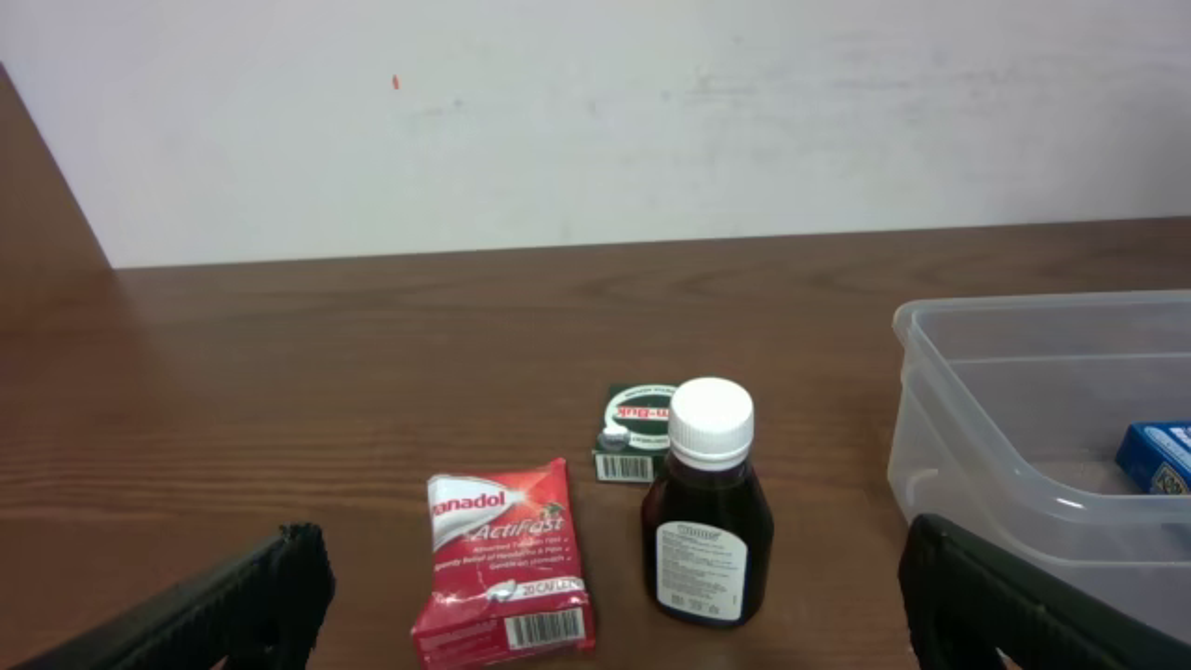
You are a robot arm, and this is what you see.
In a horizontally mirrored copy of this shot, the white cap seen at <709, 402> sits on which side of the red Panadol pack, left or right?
left
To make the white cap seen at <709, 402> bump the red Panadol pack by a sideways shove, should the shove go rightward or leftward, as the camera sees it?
leftward
